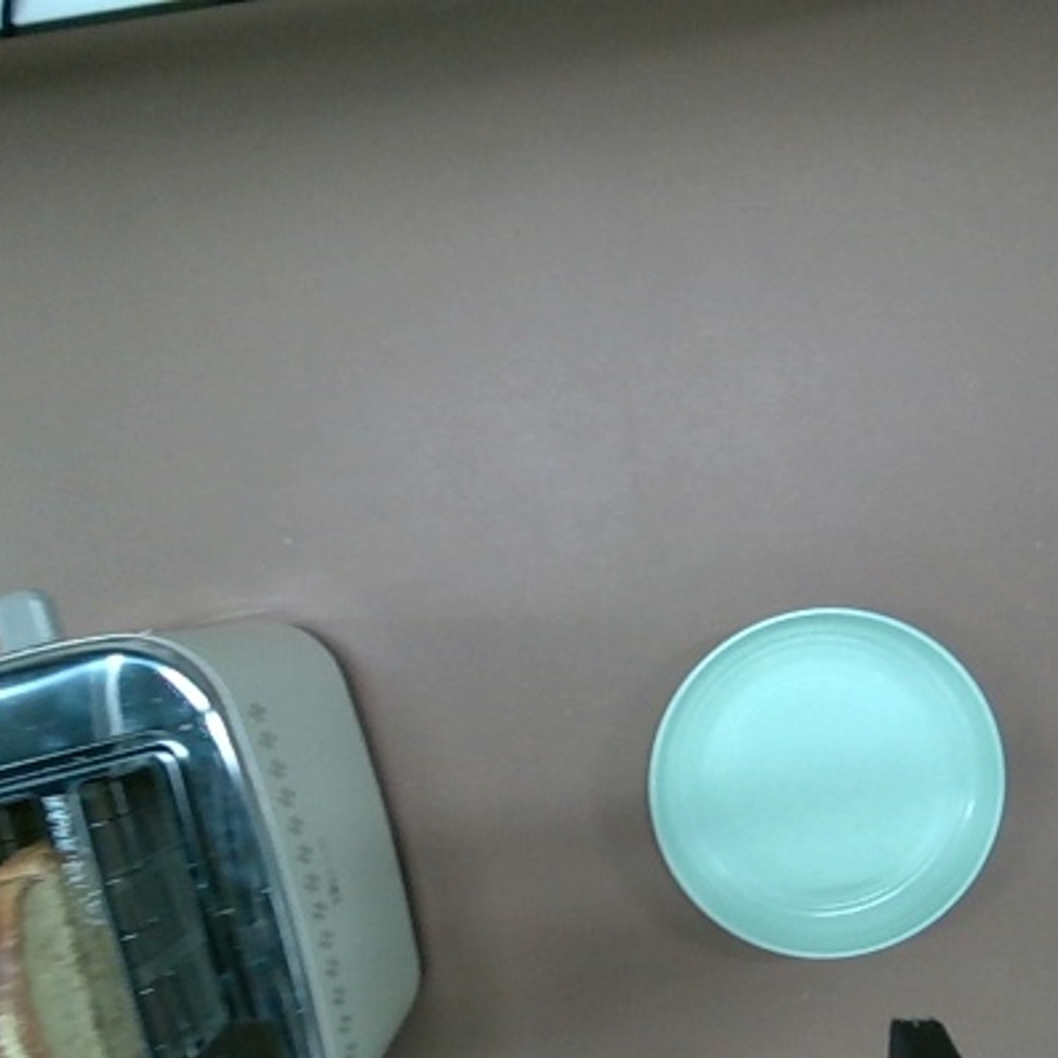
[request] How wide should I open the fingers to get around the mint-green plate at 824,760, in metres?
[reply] 0.198 m
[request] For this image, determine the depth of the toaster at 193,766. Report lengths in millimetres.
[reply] 417 mm
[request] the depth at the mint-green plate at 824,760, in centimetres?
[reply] 59.3 cm
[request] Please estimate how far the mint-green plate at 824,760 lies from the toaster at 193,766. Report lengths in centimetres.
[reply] 33.5 cm
